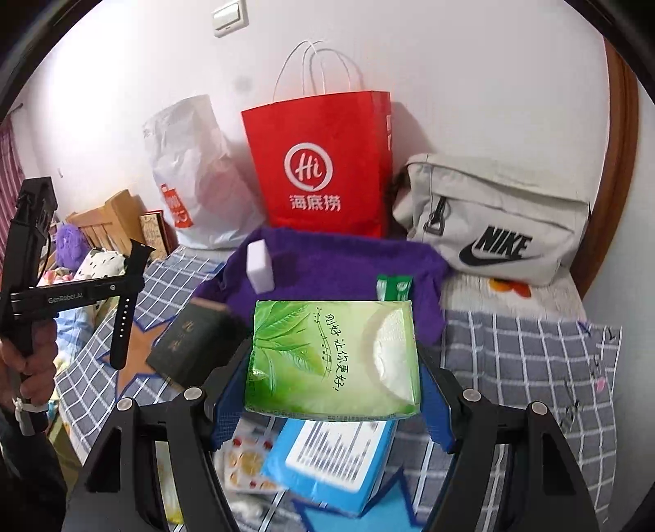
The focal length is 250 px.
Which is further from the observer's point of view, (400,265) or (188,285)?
(188,285)

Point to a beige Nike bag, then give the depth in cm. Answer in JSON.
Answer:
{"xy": [500, 221], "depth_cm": 30.3}

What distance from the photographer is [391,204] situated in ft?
1.409

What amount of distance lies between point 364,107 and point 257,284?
1.008ft

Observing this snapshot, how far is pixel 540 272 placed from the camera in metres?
0.311

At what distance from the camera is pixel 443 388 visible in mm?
73

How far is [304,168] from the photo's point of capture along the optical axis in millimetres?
384

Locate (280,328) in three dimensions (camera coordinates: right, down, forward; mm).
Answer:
(-22, 22, 105)

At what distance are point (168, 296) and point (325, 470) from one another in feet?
1.402

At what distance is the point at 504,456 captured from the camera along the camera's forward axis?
16.3 cm

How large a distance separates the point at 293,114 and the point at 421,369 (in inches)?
15.10

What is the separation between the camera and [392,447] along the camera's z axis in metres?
0.206

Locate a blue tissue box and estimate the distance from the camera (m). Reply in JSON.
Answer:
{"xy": [332, 463], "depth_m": 0.160}

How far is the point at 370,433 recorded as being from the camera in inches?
6.89

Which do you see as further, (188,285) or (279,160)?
(188,285)

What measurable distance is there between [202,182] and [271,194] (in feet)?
0.439

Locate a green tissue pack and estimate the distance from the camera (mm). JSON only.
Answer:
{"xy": [334, 356], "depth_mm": 97}

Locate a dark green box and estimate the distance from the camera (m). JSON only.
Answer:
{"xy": [193, 340], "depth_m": 0.260}

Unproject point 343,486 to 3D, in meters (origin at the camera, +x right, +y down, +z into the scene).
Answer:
(0.008, 0.158, 0.144)

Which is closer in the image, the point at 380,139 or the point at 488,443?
the point at 488,443

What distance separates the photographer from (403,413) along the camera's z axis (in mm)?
83

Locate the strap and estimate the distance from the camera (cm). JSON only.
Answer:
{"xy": [127, 303], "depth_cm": 18.4}
